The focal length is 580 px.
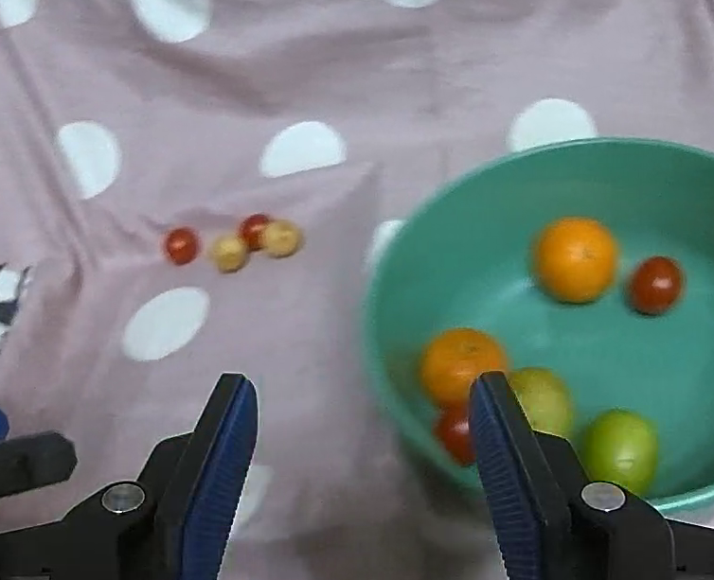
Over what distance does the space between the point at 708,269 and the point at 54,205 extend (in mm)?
497

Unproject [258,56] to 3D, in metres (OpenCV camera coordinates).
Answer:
(-0.082, -0.191, 0.448)

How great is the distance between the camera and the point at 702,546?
7.1 cm

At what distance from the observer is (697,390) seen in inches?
9.67

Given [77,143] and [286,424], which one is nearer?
[286,424]

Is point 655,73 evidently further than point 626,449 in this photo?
Yes

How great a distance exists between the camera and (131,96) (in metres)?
0.48

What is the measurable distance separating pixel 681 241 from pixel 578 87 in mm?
209

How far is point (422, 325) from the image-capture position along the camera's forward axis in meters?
0.28

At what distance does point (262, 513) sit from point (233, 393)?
0.14 m

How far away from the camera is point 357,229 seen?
37.8 cm

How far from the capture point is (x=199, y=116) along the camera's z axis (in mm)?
484

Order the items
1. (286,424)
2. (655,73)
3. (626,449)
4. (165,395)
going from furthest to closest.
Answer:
(655,73)
(165,395)
(286,424)
(626,449)

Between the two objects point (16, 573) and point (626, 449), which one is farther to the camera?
point (626, 449)

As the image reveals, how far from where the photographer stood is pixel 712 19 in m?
0.37

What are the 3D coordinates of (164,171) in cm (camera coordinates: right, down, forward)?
(-16.4, -9.8, 46.9)

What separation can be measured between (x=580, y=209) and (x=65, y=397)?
0.35 metres

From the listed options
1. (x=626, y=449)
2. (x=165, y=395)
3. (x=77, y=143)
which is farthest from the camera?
(x=77, y=143)

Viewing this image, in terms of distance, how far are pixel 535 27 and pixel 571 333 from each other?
0.28 m

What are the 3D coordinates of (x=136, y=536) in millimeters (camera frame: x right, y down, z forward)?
(-31, 36, 74)

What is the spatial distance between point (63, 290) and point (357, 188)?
0.824 feet

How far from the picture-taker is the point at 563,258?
0.944ft

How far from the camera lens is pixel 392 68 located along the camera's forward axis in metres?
0.45
